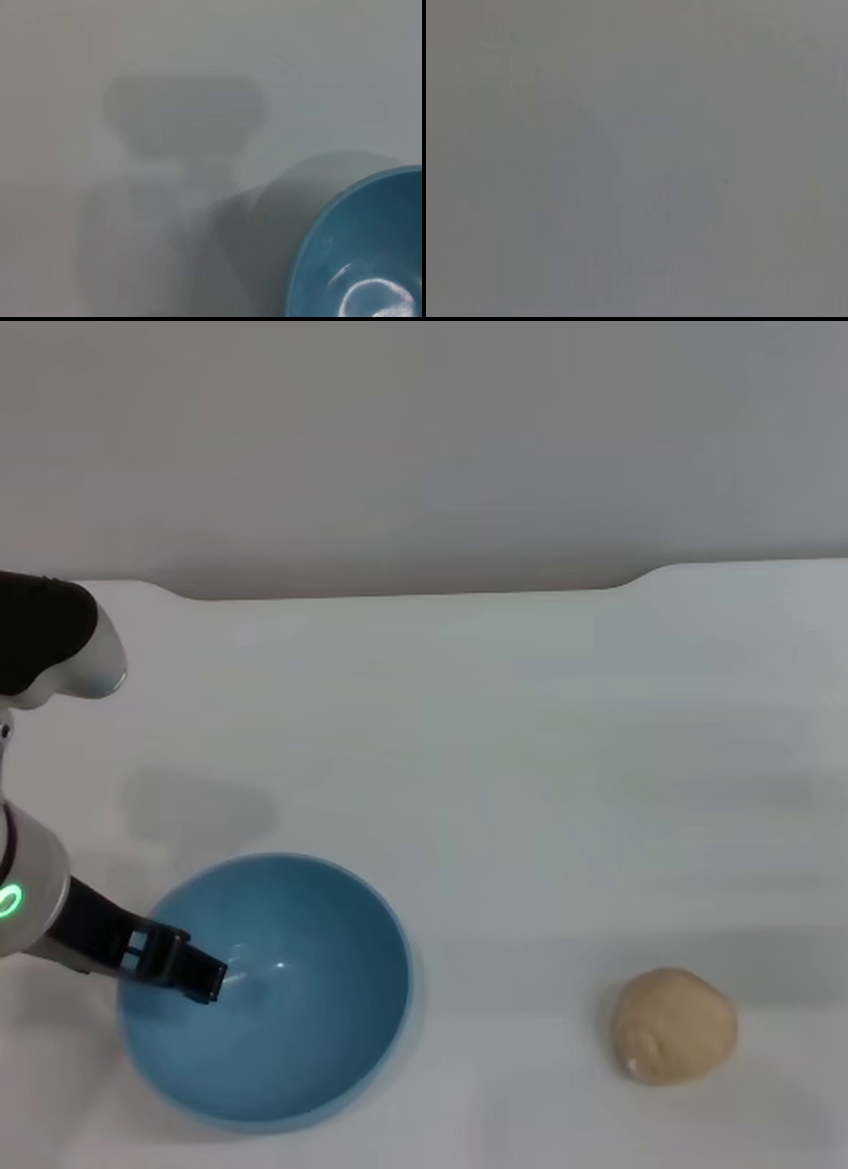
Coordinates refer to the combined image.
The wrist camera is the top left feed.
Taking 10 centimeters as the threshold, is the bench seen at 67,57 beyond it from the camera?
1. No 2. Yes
2. Yes

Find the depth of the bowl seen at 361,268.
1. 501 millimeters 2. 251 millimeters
2. 251 millimeters

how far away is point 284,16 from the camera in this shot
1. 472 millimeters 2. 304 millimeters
2. 304 millimeters

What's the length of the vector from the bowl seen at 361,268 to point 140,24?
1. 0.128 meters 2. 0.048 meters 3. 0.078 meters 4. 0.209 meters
4. 0.209 meters

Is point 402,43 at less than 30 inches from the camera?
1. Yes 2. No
1. Yes

